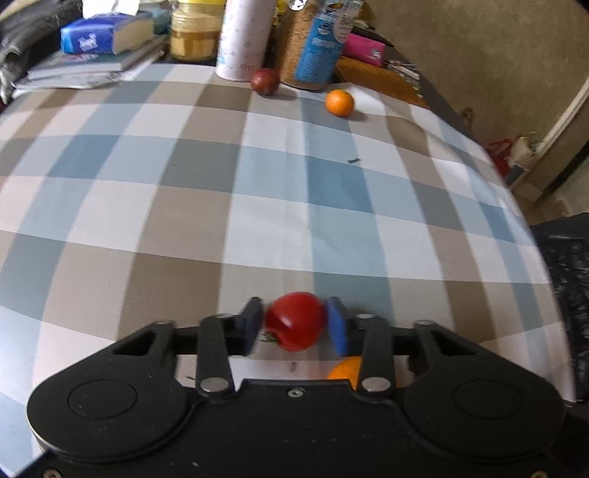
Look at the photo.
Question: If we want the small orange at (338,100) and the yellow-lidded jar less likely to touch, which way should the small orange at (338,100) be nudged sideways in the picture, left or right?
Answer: right

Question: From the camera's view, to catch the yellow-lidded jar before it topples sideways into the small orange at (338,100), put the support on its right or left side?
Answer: right

